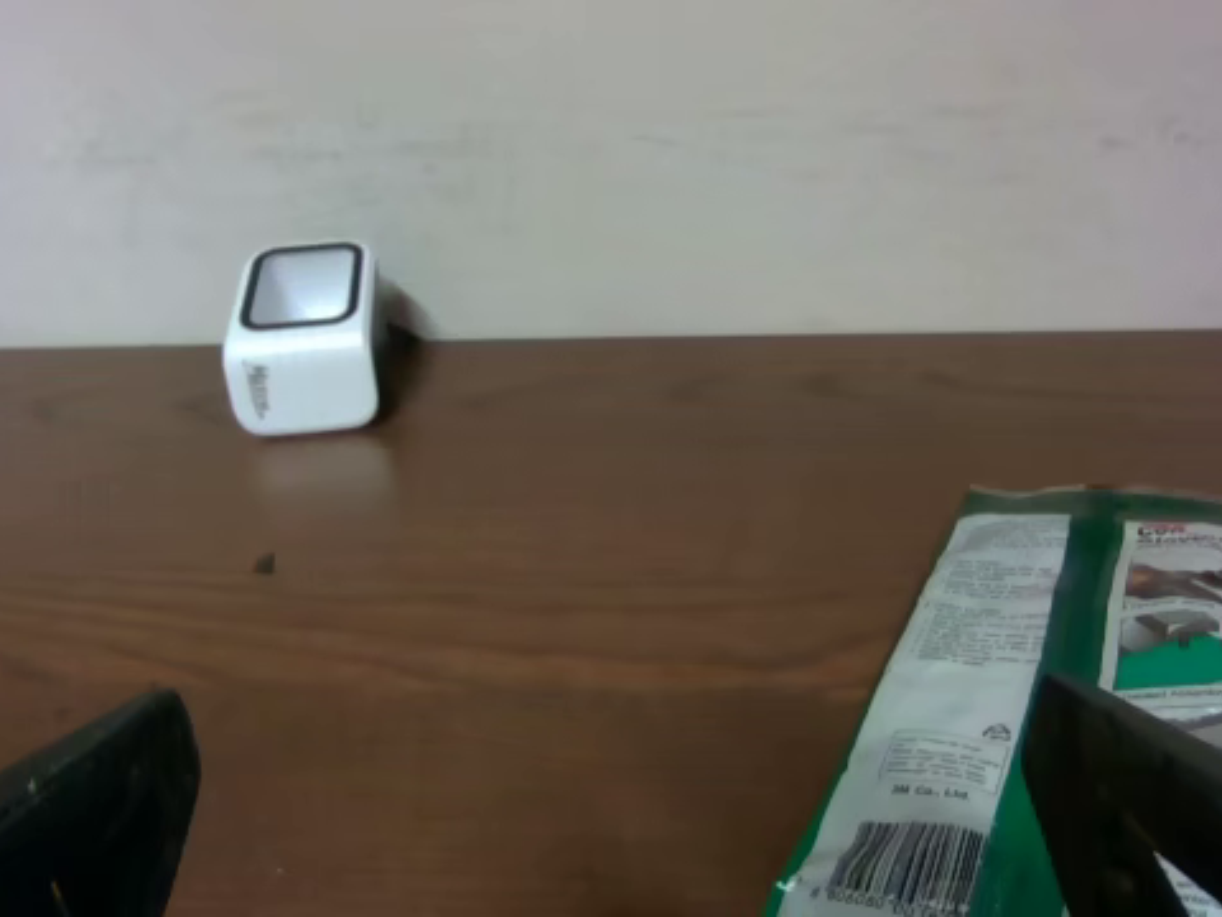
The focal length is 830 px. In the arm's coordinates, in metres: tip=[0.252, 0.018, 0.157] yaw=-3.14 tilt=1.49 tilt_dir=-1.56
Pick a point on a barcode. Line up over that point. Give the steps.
Barcode: pixel (905, 867)
Where the gripper would land: below the picture
Offset right in the picture ≈ 0.073 m
Offset up in the picture ≈ 0.073 m
Picture right, in the arm's axes = (cos(yaw), sin(yaw)) = (cos(-3.14), sin(-3.14)) = (-1.000, -0.002)
Picture up, in the arm's axes = (-sin(yaw), cos(yaw)) = (0.002, -1.000)
Move = offset right · picture right + offset up · picture up = 0.073 · (-1.000, -0.002) + 0.073 · (0.002, -1.000) = (-0.073, -0.073) m
Goal = tip + move = (0.252, 0.018) + (-0.073, -0.073) = (0.179, -0.055) m
Distance to move = √((-0.073)² + (-0.073)²) = 0.103 m
Lined up already (within 0.02 m)? 0.103 ≥ 0.02, so no
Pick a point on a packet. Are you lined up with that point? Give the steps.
Packet: pixel (1139, 589)
Where the gripper would land: below the picture
Offset right in the picture ≈ 0.184 m
Offset up in the picture ≈ 0.167 m
Picture right, in the arm's axes = (cos(yaw), sin(yaw)) = (cos(-3.14), sin(-3.14)) = (-1.000, -0.002)
Picture up, in the arm's axes = (-sin(yaw), cos(yaw)) = (0.002, -1.000)
Move = offset right · picture right + offset up · picture up = 0.184 · (-1.000, -0.002) + 0.167 · (0.002, -1.000) = (-0.184, -0.167) m
Goal = tip + move = (0.252, 0.018) + (-0.184, -0.167) = (0.068, -0.149) m
Distance to move = √((-0.184)² + (-0.167)²) = 0.248 m
Lined up (within 0.02 m)? 0.248 ≥ 0.02, so no
